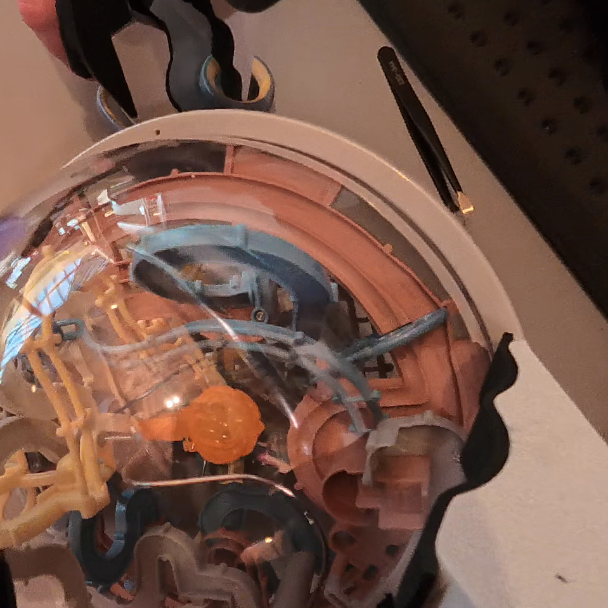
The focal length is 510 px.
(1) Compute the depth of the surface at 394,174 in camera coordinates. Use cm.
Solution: 14.4 centimeters
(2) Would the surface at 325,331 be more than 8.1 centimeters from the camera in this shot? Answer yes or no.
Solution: yes
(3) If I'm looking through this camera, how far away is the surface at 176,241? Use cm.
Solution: 13.1 centimeters
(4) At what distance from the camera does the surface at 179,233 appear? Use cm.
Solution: 13.2 centimeters
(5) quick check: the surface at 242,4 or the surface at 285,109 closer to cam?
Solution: the surface at 242,4
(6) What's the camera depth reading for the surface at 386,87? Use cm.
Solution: 34.7 centimeters
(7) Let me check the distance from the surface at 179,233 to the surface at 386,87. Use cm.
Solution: 25.4 centimeters
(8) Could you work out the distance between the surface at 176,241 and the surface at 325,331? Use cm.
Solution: 4.5 centimeters
